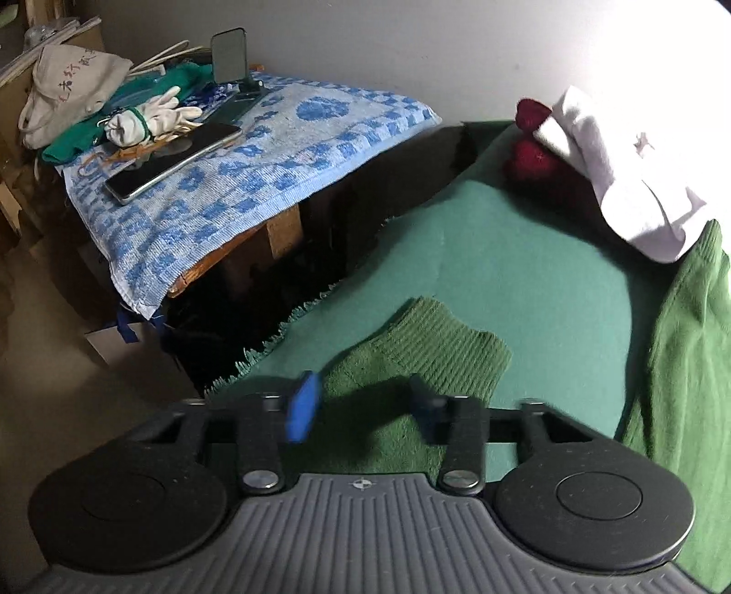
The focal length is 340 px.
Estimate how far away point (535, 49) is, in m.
0.341
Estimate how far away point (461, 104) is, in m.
0.475
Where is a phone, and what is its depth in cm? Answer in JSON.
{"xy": [171, 157], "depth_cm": 33.6}
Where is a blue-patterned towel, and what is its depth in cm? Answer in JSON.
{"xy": [310, 133], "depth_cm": 37.5}
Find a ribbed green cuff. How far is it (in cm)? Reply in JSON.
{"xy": [455, 357], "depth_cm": 17.6}
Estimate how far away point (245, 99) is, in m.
0.450
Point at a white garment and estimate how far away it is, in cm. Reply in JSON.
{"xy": [161, 112], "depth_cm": 37.4}
